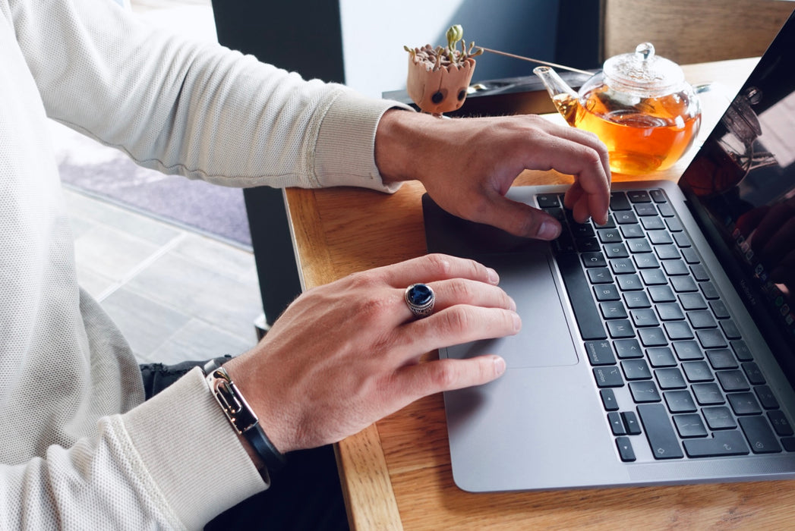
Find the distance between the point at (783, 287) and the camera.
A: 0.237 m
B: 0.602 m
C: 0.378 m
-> B
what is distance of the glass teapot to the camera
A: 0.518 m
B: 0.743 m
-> B
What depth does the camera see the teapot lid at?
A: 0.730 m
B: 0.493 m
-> A
